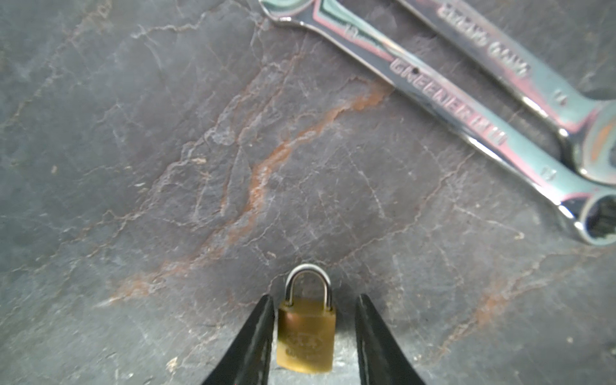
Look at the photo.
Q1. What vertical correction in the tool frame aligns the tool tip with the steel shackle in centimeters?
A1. 1.3 centimetres up

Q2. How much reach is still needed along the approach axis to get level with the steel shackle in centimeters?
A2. approx. 1.0 centimetres

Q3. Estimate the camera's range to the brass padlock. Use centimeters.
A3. approx. 9.0 centimetres

